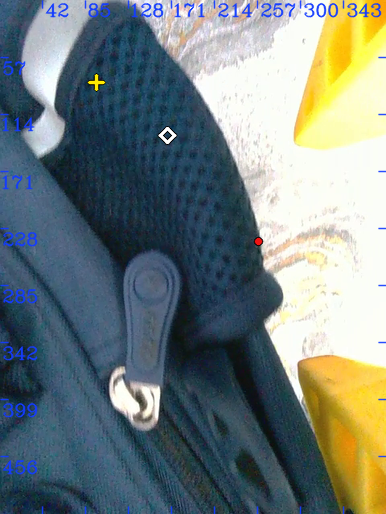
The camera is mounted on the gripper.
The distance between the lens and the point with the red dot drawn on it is 2.7 inches.
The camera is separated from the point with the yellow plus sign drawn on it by 2.7 inches.
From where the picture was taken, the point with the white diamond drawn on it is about 2.6 inches away.
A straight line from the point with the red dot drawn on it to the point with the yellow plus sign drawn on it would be 2.0 inches long.
